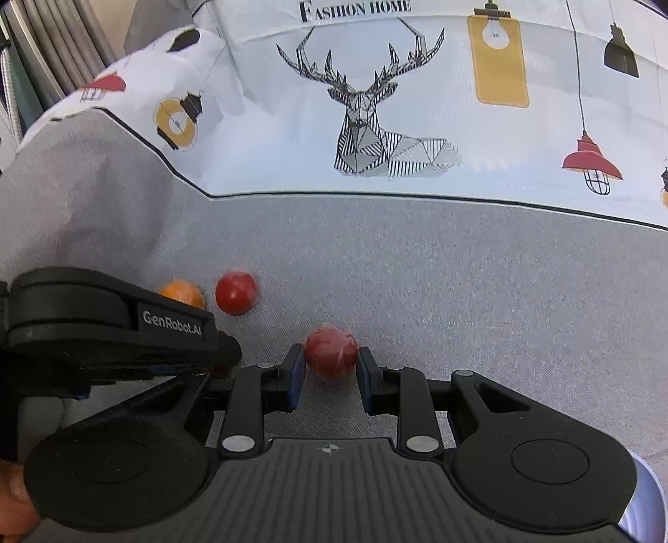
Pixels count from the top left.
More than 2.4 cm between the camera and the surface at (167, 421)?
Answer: yes
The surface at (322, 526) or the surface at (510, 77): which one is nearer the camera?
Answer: Going with the surface at (322, 526).
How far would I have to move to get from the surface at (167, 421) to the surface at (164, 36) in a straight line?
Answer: It's about 53.7 cm.
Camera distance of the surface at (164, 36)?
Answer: Close to 32.0 cm.
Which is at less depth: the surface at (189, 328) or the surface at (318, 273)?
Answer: Should be the surface at (189, 328).
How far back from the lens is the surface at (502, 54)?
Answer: The camera is 22.8 cm from the surface at (502, 54).
